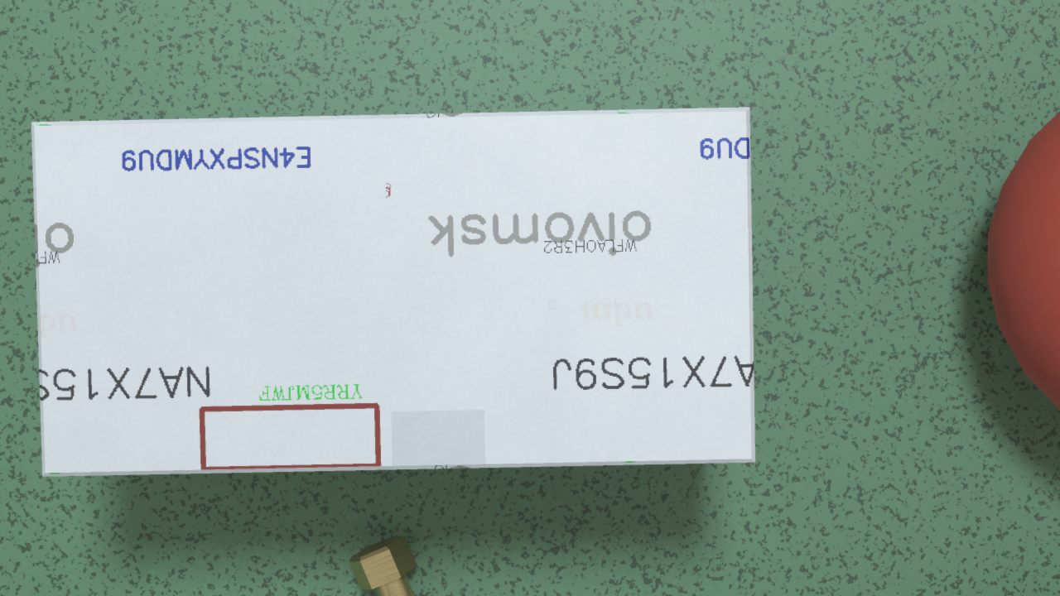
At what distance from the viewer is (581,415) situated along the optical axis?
286mm

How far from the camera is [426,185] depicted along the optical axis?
28.5cm

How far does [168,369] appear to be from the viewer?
0.938 ft

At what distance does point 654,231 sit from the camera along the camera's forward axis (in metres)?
0.28

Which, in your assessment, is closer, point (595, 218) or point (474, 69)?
point (595, 218)

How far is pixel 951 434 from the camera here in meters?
0.36

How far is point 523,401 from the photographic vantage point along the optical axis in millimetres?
286

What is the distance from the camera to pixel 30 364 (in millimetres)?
365

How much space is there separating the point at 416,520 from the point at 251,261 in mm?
103

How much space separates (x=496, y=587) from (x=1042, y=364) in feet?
0.44

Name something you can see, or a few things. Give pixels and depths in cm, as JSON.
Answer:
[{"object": "box", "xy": [394, 291], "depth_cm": 28.5}]

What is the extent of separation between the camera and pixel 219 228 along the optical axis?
285 mm

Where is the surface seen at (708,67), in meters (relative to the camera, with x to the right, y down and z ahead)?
(0.042, -0.054, 0.362)

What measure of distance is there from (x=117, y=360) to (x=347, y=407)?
0.04 metres

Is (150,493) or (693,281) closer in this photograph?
(693,281)

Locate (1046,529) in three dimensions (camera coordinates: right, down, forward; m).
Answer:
(0.122, 0.055, 0.366)

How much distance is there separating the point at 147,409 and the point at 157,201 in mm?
39

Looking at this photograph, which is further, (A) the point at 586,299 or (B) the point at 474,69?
(B) the point at 474,69
